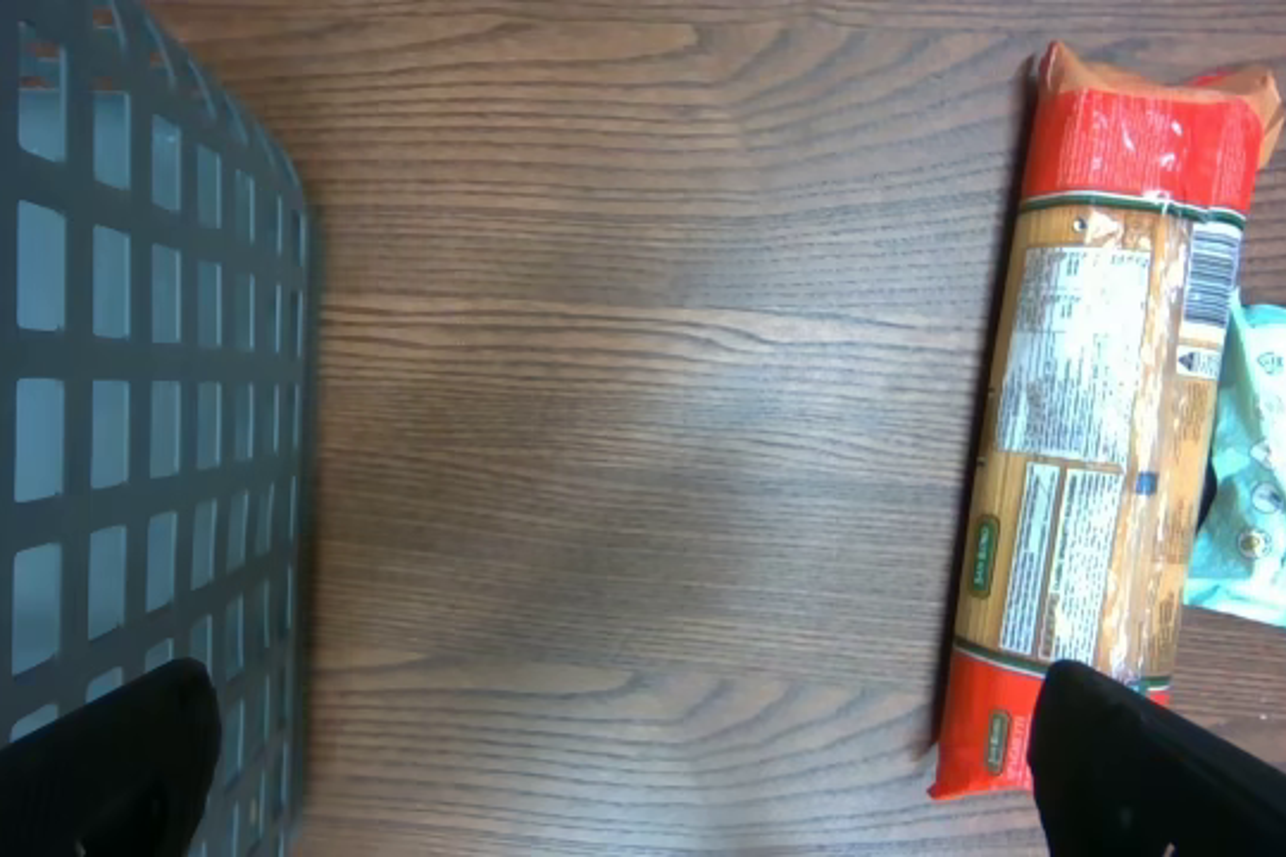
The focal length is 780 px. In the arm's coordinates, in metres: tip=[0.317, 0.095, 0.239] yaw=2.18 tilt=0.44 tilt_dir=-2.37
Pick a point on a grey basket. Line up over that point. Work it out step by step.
Grey basket: at (60, 355)
Going straight down, the gripper lands at: (651, 496)
Gap right in the picture ≈ -0.139 m
Gap up in the picture ≈ 0.048 m
Picture right, in the arm's axes = (cos(yaw), sin(yaw)) = (cos(2.18), sin(2.18)) = (-0.572, 0.820)
Picture up, in the arm's axes = (-sin(yaw), cos(yaw)) = (-0.820, -0.572)
Move = gap right × picture right + gap up × picture up = -0.139 × (-0.572, 0.820) + 0.048 × (-0.820, -0.572) = (0.040, -0.141) m
Goal = tip + move = (0.317, 0.095) + (0.040, -0.141) = (0.357, -0.046) m
Distance to move = √(0.040² + (-0.141)²) = 0.147 m
Lined up before moving (within 0.02 m)? 0.147 ≥ 0.02, so no
